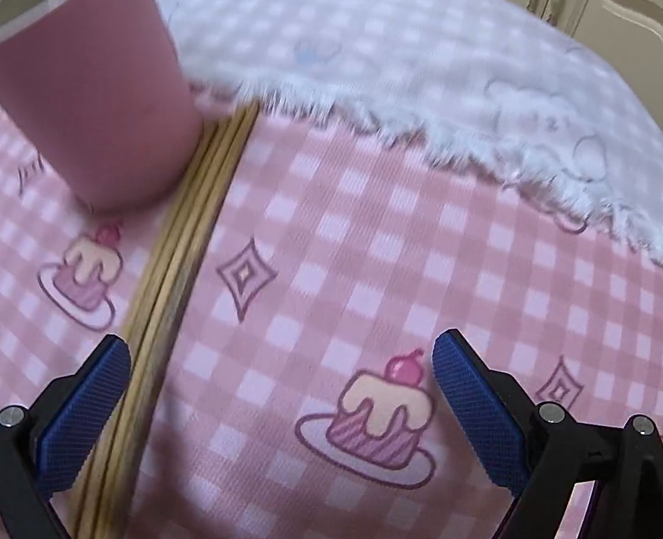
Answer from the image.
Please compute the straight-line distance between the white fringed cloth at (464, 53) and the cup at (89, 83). 0.210 m.
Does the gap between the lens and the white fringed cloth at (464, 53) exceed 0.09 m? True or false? True.
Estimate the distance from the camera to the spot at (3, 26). 0.091 m.
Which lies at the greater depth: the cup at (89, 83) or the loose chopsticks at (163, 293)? The loose chopsticks.
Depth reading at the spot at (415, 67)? 0.195 m.
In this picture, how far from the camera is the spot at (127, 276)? 0.153 m.
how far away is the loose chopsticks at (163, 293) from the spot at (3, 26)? 0.144 m.
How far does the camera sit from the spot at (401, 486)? 0.126 m.
